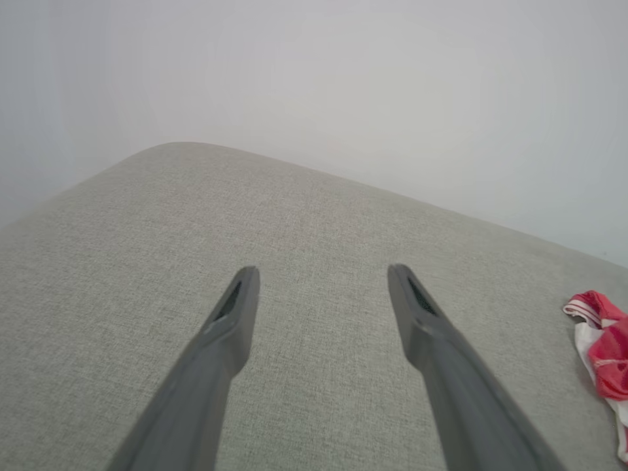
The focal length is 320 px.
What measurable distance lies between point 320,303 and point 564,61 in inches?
24.14

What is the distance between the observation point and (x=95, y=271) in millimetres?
240

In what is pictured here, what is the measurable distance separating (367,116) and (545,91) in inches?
12.67

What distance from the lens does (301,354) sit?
0.22 m

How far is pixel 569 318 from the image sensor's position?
0.28 m

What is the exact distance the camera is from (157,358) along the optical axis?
19.9 cm

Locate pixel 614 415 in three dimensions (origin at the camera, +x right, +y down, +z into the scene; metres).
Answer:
(0.216, 0.130, 0.213)

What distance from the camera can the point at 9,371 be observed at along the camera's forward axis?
0.17 metres

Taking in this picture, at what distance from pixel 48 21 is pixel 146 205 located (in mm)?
541

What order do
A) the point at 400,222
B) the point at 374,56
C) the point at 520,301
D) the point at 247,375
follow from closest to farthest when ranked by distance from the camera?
the point at 247,375 < the point at 520,301 < the point at 400,222 < the point at 374,56

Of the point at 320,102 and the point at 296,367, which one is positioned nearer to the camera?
the point at 296,367

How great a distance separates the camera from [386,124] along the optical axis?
604 mm

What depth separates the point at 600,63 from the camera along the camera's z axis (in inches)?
19.82

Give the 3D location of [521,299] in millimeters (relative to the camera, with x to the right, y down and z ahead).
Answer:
(192, 59, 286)

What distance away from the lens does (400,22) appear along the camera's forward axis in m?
0.51

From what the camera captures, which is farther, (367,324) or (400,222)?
(400,222)

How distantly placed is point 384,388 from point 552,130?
62.8 cm

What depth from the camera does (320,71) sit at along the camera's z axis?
0.57 m

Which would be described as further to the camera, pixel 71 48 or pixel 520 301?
pixel 71 48

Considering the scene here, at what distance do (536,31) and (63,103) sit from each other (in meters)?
0.90

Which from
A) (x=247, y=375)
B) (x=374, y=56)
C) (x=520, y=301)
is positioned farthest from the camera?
(x=374, y=56)

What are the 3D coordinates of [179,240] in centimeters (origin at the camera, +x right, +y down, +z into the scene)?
(-11.6, 0.4, 28.3)

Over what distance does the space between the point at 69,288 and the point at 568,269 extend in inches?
18.34
